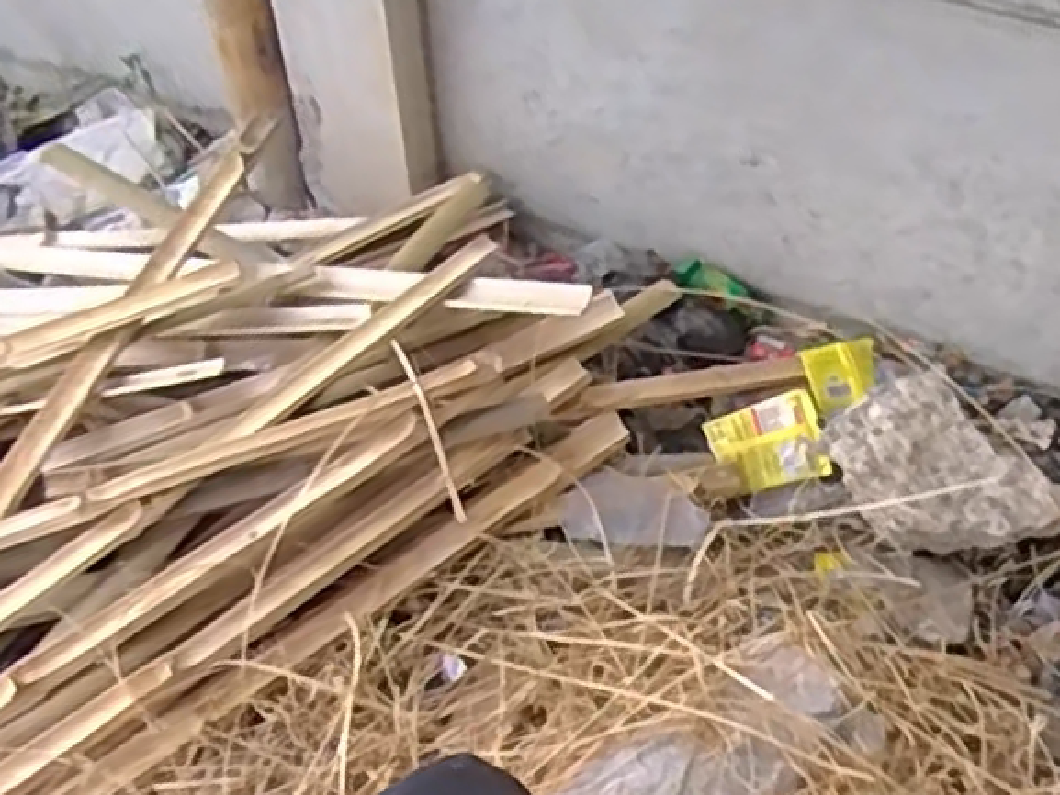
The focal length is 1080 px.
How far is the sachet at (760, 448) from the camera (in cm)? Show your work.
Edge pixels: (713, 459), (821, 428)
Real size: about 12.5 cm
Size in pixels = sqrt((821 - 713)^2 + (459 - 428)^2) = 112 px
Distance = focal length * real size / size in pixels = 1080 * 12.5 / 112 = 120.5 cm
